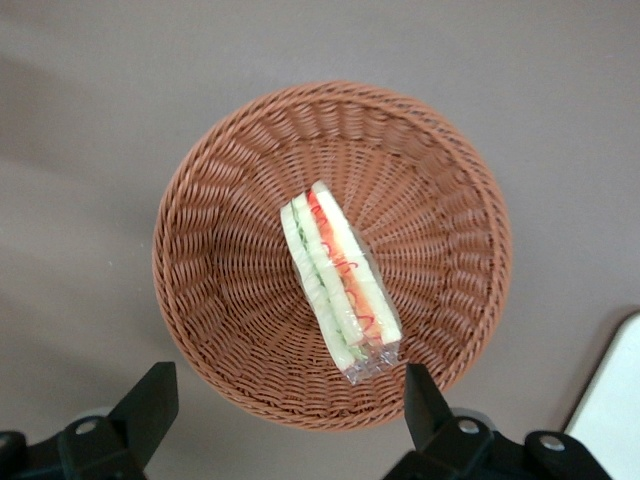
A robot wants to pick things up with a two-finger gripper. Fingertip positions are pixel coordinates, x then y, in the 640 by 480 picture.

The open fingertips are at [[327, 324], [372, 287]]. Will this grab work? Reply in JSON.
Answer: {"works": false, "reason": "too_narrow"}

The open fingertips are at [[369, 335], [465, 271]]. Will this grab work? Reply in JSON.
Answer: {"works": false, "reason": "finger_hits_object"}

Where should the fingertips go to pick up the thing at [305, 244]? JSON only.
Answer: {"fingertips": [[314, 336], [386, 275]]}

